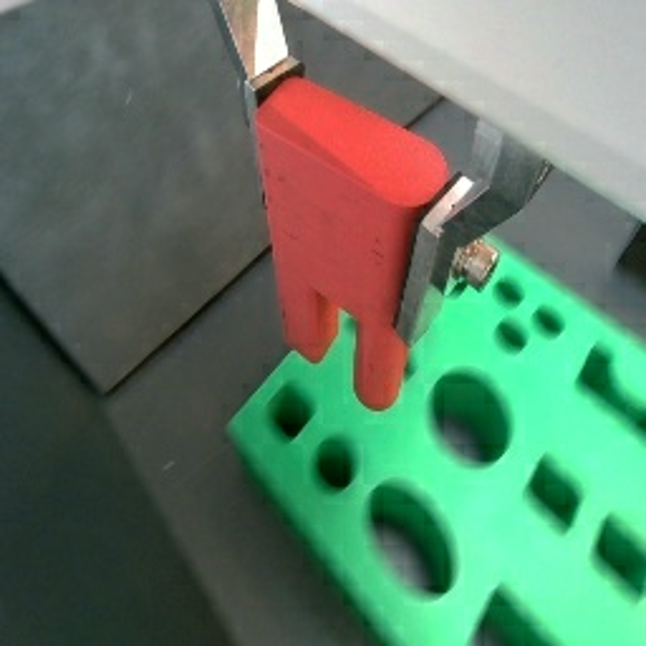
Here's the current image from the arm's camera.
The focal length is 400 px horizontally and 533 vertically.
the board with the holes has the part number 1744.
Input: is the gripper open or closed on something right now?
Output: closed on a two-pronged piece
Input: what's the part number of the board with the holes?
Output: 1744
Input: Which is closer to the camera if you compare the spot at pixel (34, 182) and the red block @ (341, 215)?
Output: red block @ (341, 215)
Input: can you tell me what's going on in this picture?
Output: a metal gripper is holding a red two-pronged piece above a green board full of different shaped holes, on a dark surface.
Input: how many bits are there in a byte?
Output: eight
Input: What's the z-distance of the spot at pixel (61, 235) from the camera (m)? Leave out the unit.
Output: 0.283
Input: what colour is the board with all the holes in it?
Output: bright green
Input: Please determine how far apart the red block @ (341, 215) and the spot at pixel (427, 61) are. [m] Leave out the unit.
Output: 0.056
